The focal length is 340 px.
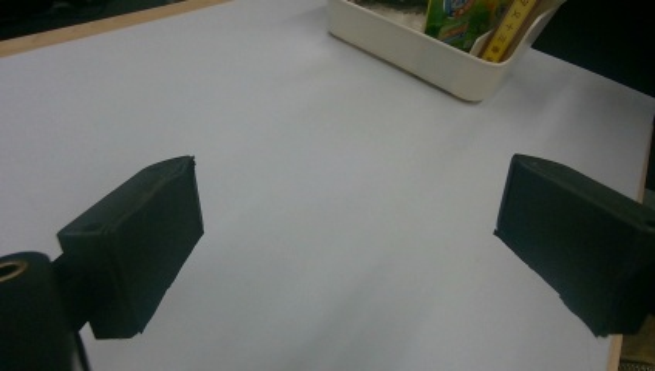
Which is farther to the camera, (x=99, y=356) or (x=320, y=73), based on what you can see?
(x=320, y=73)

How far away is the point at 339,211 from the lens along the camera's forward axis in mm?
238

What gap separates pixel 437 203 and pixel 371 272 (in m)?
0.09

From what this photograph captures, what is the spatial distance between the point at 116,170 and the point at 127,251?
20.6 centimetres

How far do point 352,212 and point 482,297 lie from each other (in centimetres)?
9.8

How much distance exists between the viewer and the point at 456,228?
0.24 m

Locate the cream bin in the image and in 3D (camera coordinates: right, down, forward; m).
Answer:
[433, 57], at (0.109, -0.132, 0.344)

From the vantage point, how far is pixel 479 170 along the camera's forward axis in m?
0.29

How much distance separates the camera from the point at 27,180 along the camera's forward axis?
8.60 inches

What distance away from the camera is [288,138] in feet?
0.93

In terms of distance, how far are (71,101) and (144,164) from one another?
103 mm

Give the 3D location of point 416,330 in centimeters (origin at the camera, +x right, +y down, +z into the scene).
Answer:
(5.0, 8.1, 18.8)

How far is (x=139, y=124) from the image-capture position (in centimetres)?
26.9

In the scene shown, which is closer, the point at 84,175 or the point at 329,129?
the point at 84,175

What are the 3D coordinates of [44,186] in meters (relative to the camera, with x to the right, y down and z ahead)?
(-0.185, 0.000, 0.217)

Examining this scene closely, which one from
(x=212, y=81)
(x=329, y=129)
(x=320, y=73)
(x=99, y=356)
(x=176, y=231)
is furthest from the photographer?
(x=320, y=73)

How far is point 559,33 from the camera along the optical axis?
0.50 m

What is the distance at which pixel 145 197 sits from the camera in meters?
0.07
